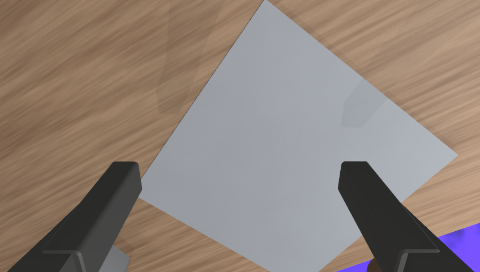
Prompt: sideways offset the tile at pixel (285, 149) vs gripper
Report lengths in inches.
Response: right 0.8

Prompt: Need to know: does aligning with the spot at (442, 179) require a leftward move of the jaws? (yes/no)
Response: no

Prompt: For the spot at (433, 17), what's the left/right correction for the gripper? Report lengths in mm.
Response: right 75

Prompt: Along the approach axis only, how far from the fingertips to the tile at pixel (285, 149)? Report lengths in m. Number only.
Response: 0.030

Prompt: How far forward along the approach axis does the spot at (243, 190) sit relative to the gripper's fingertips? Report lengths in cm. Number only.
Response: 3.1

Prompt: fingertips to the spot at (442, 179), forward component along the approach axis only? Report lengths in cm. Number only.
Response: 3.2

